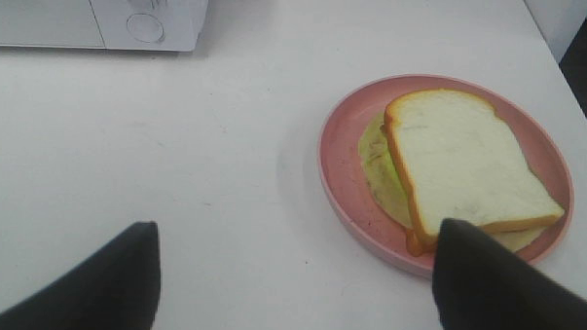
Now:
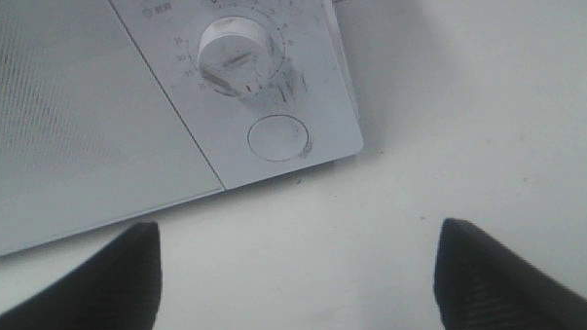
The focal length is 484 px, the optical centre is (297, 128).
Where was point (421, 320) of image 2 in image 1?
[188, 135]
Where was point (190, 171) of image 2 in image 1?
[86, 31]
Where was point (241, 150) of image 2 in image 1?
[121, 28]
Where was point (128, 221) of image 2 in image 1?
[37, 50]
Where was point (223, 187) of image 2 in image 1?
[104, 46]
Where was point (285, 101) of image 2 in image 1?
[153, 8]
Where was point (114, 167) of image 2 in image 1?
[38, 13]
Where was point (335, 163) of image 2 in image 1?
[178, 53]
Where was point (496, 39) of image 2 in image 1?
[300, 11]
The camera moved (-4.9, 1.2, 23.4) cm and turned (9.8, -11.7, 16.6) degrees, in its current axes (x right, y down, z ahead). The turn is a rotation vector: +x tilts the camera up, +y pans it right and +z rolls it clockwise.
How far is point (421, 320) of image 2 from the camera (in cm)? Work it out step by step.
Same point in image 1: (188, 135)
Lens distortion: small
With the camera's turn undone = (188, 135) rotated by (-9.8, 11.7, -16.6) degrees = (305, 234)
Parallax in x = 305 - 421 = -116 px
Pixels from centre = 305 - 297 = 8 px
Depth = (focal length * move right - pixels from centre * move ahead) / parallax = (484 * (-4.9) - 8 * 23.4) / (-116) = (-2371.6 - 187.2) / (-116) = -2558.8 / (-116) = 22.1 cm
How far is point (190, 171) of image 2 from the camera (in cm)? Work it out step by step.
Same point in image 1: (86, 31)
Lens distortion: small
With the camera's turn undone = (86, 31) rotated by (-9.8, 11.7, -16.6) degrees = (190, 163)
Parallax in y = 163 - 171 = -8 px, too small to triangulate
Estimated depth ~ 29.8 cm
